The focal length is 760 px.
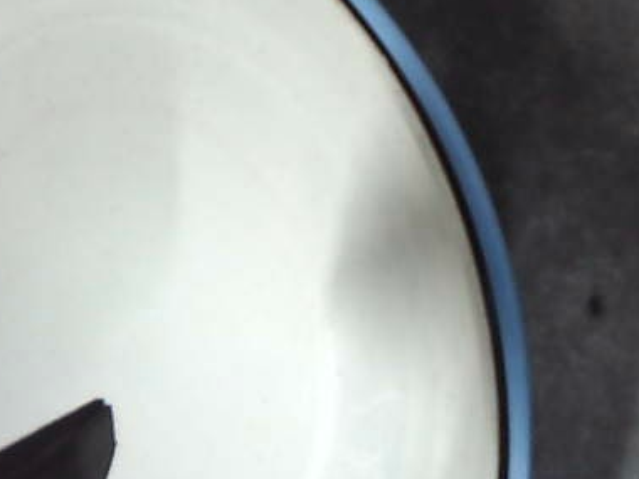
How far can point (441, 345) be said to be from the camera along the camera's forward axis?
0.432 feet

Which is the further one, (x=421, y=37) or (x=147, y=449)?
(x=147, y=449)

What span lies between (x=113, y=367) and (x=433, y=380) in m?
0.089

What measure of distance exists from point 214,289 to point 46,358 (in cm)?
6.1

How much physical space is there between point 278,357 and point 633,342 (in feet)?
0.236

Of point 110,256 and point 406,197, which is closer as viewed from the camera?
point 406,197

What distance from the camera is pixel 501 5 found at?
0.134m

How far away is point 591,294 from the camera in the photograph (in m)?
0.131

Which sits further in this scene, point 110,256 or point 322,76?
point 110,256

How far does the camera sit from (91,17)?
0.565 ft

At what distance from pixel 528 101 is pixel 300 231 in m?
0.051

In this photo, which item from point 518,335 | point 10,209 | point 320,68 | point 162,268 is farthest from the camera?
point 10,209

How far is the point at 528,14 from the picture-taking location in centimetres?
13.2

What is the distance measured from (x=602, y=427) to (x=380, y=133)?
6.6cm

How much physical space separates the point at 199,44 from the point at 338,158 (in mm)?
41

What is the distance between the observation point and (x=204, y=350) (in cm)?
17.3

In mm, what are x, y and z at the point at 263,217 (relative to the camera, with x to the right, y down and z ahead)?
(-12, -5, 159)

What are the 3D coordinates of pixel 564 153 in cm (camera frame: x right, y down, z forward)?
(4.3, -1.5, 13.1)

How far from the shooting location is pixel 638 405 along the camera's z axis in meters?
0.129

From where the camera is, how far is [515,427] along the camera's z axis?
11.6cm

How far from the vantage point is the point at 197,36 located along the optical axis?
157 mm

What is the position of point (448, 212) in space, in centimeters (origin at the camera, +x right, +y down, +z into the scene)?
(2.0, -0.4, 11.8)

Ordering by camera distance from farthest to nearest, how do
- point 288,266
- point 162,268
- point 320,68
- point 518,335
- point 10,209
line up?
point 10,209, point 162,268, point 288,266, point 320,68, point 518,335
